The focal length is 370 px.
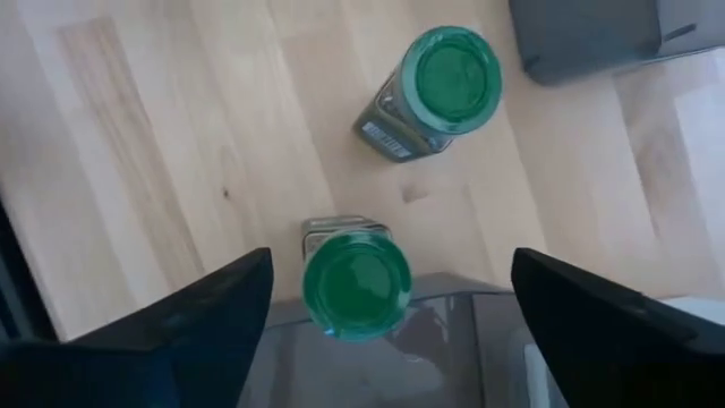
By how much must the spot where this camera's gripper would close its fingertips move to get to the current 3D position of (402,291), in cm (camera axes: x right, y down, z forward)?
(0.5, 1.4, 2.8)

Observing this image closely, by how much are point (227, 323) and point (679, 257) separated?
1.192 ft

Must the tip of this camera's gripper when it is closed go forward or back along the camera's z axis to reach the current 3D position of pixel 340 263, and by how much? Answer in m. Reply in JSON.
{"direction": "forward", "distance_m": 0.025}

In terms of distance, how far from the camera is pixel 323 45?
246mm

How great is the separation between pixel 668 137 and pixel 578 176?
3.43 inches

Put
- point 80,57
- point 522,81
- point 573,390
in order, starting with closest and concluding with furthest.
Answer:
1. point 573,390
2. point 80,57
3. point 522,81

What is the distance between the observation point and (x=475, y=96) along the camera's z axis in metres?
0.151

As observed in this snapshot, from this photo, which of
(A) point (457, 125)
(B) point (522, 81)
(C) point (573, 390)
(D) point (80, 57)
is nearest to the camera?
(C) point (573, 390)

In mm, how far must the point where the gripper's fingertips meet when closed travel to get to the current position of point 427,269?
160

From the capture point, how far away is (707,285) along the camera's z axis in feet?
0.996

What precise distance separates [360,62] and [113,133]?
16.3 cm

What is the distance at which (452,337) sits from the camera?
26.8cm

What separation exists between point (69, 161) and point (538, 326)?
26.4 cm

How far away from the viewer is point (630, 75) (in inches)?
11.19

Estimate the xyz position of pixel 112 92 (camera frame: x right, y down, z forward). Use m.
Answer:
(-0.154, -0.069, 0.225)

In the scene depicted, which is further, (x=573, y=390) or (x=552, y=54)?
(x=552, y=54)

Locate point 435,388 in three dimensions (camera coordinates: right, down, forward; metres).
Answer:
(0.053, 0.134, 0.267)

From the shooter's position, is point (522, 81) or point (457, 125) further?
point (522, 81)

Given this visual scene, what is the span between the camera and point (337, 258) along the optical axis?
0.134 m

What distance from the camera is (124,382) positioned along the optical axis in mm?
49

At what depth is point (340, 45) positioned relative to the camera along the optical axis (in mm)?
247

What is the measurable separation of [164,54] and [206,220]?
0.351ft

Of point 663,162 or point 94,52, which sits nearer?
point 94,52

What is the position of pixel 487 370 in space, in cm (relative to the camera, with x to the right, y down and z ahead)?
(9.3, 12.3, 27.2)

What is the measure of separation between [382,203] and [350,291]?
0.127 m

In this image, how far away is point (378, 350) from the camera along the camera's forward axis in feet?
0.850

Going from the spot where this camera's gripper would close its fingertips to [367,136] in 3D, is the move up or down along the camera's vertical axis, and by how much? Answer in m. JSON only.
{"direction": "up", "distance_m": 0.061}
